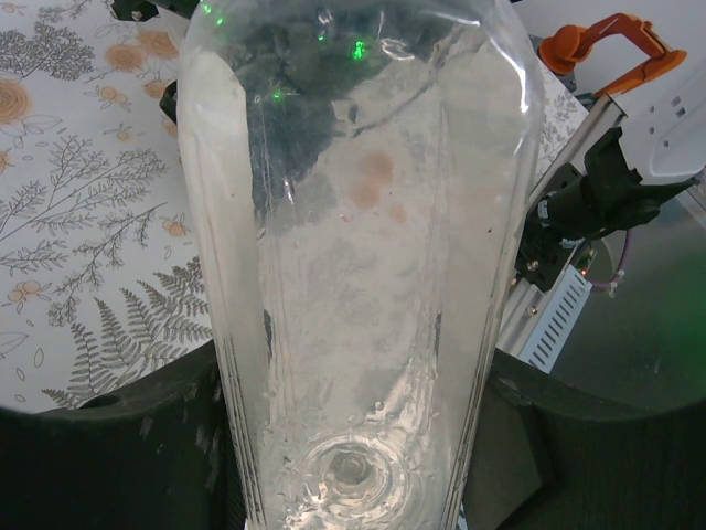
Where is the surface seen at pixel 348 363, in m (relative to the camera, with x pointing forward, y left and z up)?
(0.093, 0.000, -0.021)

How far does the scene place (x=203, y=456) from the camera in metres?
0.081

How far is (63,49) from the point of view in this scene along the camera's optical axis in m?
0.364

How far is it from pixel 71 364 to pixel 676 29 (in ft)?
2.659

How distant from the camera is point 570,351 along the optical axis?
47.4 centimetres

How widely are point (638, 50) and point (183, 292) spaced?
0.716 metres

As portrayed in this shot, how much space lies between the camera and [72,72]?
1.181ft

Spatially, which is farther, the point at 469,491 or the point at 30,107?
the point at 30,107

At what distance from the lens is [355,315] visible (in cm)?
9.6

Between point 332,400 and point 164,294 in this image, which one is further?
point 164,294

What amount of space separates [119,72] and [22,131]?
96 millimetres

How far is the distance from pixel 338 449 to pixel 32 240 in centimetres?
32.3

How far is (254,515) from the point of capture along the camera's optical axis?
0.256ft

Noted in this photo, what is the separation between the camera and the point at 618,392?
1.576ft

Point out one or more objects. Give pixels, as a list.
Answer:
- bottle [353,221]

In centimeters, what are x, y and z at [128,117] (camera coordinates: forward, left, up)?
(36.6, 18.8, 12.7)

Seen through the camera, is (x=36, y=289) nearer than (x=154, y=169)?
Yes

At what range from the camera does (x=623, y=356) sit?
50.4cm
